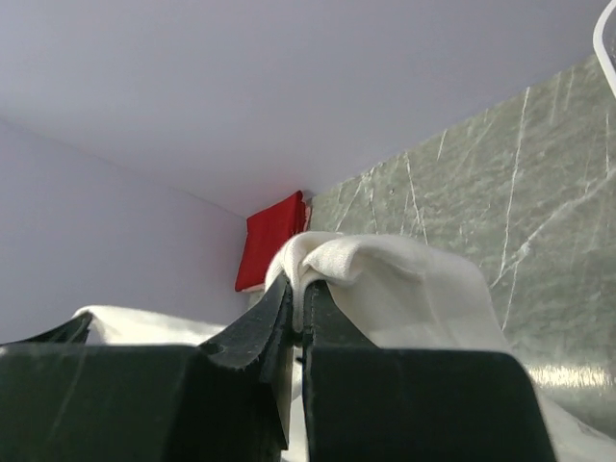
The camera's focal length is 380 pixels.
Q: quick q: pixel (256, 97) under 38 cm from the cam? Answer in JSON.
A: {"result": false}
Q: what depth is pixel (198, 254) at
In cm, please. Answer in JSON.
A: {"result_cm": 103.9}
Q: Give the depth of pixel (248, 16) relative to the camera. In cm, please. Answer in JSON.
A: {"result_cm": 54.7}
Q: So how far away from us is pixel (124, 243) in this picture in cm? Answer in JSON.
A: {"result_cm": 92.2}
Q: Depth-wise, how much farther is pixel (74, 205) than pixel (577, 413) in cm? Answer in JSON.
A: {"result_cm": 46.4}
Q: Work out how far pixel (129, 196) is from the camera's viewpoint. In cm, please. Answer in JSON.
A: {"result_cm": 95.9}
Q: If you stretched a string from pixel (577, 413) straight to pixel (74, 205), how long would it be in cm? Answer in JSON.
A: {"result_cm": 99.9}
